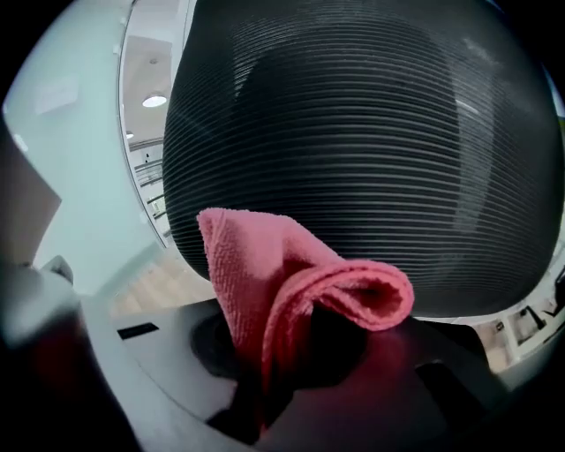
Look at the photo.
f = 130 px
* **camera-to-pixel 177,262 distance:** 85 cm.
